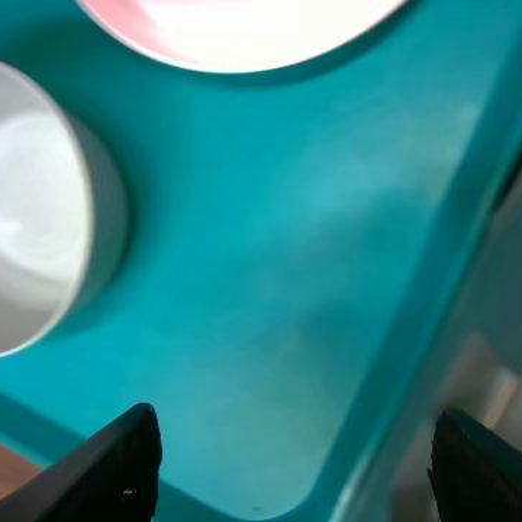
Would a move to the left bring the gripper in line with the pale pink bowl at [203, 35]? Write 1 for yes and 0 for no. Answer: 1
From the wrist camera view, how far is the teal plastic tray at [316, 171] from the fingertips in centimetres? No need to be exact. Write numbers in words. Answer: Thirteen centimetres.
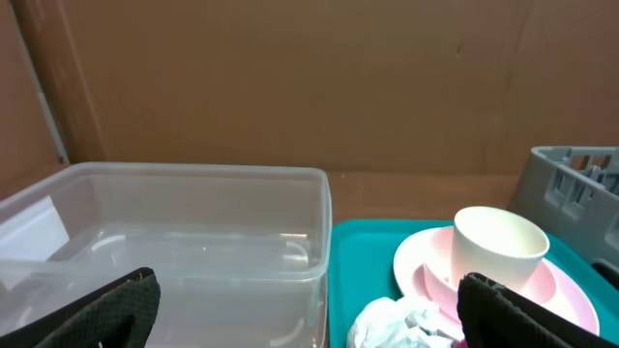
Would a move to the left bring the gripper in line with the pink plate at [571, 304]? Write 1 for yes and 0 for no. Answer: 0
From the wrist camera view, how far is the pale pink bowl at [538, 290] from the fingertips in centimetres? No need to be exact. Write numbers in words. Answer: Thirty centimetres.
